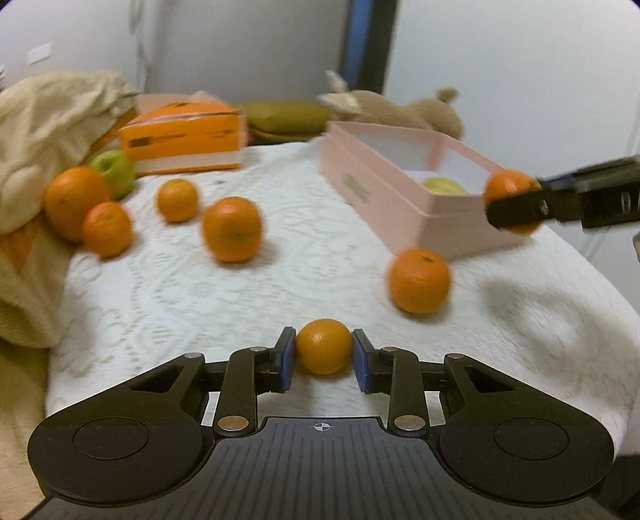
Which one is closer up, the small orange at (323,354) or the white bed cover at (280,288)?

The small orange

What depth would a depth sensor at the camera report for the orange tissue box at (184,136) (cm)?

30.1 cm

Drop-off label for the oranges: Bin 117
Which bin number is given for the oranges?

Bin 117

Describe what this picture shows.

Black grippers reach over a white patterned cover with orange fruit, a green apple, an open pink box and an orange box on it.

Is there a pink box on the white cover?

Yes, there is.

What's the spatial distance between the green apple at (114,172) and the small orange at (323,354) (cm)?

28.0 cm

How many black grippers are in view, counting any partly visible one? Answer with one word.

Two

